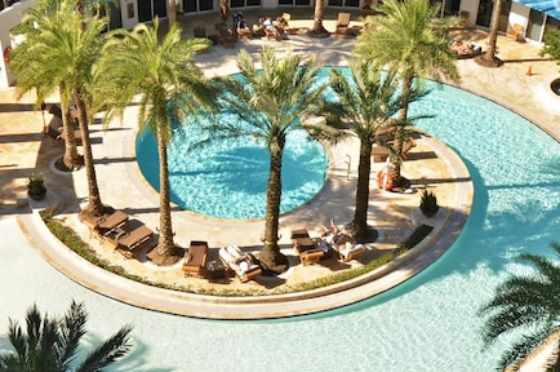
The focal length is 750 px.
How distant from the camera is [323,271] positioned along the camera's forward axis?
2832 centimetres

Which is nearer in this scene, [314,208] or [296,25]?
[314,208]

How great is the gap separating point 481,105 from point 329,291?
1721 cm

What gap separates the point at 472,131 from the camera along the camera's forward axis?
124 feet

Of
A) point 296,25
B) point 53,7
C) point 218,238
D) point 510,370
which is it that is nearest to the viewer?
point 510,370

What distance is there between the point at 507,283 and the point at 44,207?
1951 centimetres

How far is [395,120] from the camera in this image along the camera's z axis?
28403 millimetres

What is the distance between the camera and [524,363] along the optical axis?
25.1 metres

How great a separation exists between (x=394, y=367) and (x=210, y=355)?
605 centimetres

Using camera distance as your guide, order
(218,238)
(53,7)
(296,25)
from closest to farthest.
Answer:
(218,238)
(53,7)
(296,25)

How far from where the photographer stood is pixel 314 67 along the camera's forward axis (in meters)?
26.3

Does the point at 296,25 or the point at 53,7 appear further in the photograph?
the point at 296,25

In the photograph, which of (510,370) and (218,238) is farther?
(218,238)

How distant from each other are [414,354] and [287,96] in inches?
381

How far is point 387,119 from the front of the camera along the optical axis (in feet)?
91.1

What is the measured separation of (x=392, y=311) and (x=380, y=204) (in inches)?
243

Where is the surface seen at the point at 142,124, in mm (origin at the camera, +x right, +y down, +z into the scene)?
(-4534, -2024, 24684)

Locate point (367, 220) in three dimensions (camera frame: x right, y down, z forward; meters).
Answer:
(3.54, 1.40, 30.88)

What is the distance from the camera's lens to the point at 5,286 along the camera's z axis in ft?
89.7

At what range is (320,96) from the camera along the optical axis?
2646cm

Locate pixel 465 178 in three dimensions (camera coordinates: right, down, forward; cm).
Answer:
(819, -31, 3387)

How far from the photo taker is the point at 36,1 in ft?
127

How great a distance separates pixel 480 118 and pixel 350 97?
45.7ft
